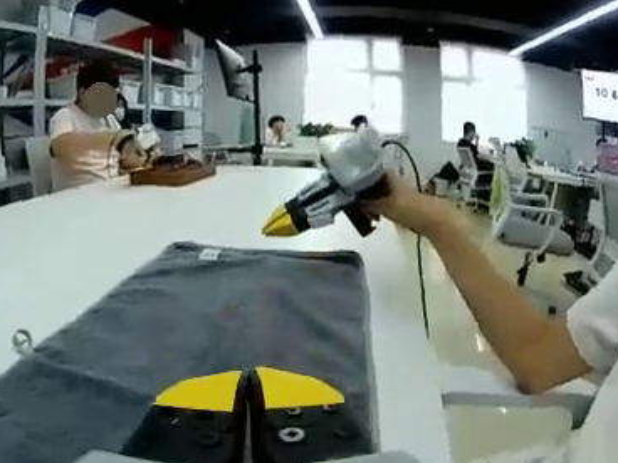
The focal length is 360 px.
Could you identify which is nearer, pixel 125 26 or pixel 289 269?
pixel 289 269

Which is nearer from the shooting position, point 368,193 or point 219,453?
point 219,453

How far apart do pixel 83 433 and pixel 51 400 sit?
0.05 m

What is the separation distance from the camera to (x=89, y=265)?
491mm

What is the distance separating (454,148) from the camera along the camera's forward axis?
17.474 feet

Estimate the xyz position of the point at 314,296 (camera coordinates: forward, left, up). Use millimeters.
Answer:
(451, -9, -83)

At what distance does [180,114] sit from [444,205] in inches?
181.90

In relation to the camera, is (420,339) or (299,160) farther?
(299,160)

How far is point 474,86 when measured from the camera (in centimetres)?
509.3

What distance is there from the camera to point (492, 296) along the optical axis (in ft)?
1.28

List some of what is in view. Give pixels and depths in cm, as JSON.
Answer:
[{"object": "seated person", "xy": [89, 140], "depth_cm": 122.3}]

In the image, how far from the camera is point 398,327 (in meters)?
0.40

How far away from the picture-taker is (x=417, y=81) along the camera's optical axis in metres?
5.27

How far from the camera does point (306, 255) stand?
23.00 inches

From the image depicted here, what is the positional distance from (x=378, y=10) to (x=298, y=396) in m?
5.42

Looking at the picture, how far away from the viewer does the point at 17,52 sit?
6.669 feet

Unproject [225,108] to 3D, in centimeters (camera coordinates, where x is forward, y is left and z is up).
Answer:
(506.0, 122.6, 188.1)

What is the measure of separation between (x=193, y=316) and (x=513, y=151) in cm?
418.1
